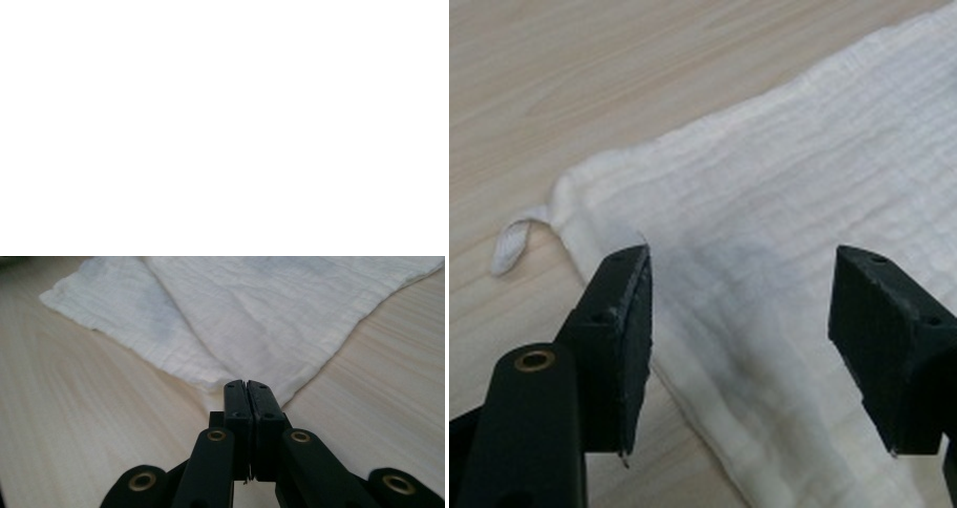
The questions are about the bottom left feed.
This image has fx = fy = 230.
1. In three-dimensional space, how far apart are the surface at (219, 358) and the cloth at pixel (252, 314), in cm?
5.0 centimeters
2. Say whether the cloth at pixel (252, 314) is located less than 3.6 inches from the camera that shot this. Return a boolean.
false
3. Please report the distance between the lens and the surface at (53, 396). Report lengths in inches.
7.2 inches
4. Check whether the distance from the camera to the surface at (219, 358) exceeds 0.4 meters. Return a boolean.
false
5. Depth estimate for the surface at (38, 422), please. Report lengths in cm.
17.4 centimeters
